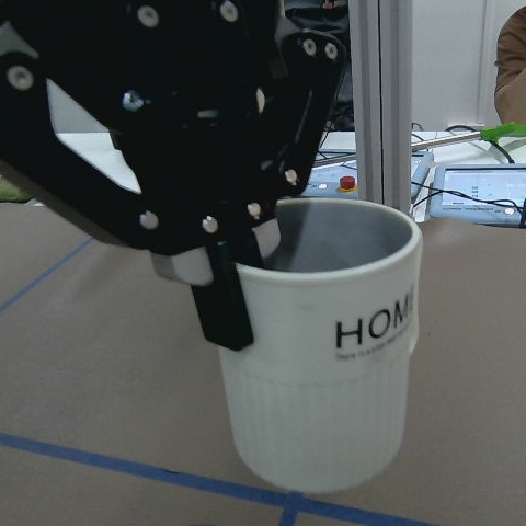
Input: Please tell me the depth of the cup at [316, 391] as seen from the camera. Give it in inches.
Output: roughly 7.9 inches
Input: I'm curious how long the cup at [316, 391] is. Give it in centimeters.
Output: roughly 13.1 centimeters
